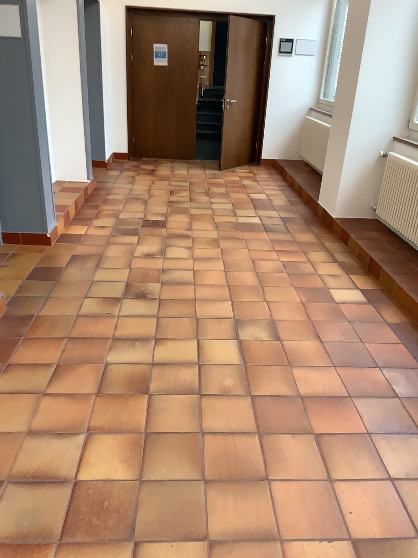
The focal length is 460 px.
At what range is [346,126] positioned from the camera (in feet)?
14.5

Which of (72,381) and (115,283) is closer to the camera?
(72,381)

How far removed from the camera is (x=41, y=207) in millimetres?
3885

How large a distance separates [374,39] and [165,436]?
3829 millimetres

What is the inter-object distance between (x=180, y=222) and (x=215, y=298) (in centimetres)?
164

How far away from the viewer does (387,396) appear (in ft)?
7.62

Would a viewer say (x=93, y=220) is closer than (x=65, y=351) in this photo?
No

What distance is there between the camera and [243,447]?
196cm

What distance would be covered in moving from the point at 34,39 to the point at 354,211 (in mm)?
3241

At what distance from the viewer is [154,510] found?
167 cm

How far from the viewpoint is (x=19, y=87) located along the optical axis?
3.51 metres

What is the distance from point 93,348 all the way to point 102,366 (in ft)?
0.58

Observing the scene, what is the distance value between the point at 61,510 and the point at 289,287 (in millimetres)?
2246

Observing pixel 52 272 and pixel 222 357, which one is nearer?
pixel 222 357

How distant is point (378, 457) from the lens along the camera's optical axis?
1.95m

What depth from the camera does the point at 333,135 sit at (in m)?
4.64

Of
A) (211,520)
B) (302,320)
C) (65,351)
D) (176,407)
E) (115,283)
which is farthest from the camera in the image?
(115,283)

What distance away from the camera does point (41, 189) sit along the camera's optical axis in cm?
384

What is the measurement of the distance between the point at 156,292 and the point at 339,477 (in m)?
1.79

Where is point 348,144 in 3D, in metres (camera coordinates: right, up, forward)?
(1.35, 1.24, 4.45)

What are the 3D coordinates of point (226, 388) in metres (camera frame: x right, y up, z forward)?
(0.09, -0.58, 2.32)

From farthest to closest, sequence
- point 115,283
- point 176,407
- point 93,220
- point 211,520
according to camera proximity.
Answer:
1. point 93,220
2. point 115,283
3. point 176,407
4. point 211,520

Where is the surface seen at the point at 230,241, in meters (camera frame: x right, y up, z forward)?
(0.21, 0.28, 4.25)
